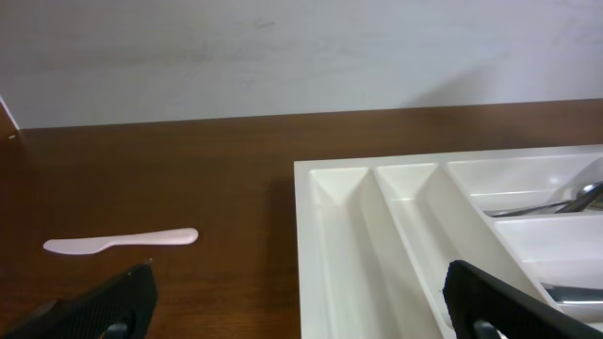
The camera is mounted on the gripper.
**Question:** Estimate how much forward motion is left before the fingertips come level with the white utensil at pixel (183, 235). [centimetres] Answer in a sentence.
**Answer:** Looking down the gripper's axis, the fingertips are behind the white utensil at pixel (183, 235) by 20.2 cm.

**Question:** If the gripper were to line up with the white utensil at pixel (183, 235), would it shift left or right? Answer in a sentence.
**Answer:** To line up with the white utensil at pixel (183, 235), the gripper must shift left.

